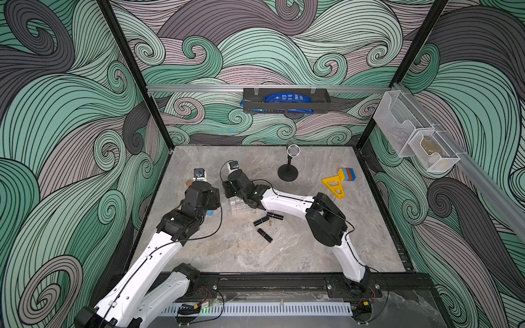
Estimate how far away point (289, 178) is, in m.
1.079
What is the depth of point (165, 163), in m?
1.210
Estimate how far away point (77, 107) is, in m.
0.622
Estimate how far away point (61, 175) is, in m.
0.571
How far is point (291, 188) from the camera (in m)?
1.045
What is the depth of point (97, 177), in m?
0.698
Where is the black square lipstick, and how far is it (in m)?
(270, 239), 0.853 m
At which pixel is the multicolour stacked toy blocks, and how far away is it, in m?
(349, 174), 1.061 m
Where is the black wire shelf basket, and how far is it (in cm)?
(256, 100), 94.6 cm
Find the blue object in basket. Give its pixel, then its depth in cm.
(279, 97), 94.4 cm
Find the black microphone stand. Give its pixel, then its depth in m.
(288, 172), 1.092 m
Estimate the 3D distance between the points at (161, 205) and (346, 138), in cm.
112.5
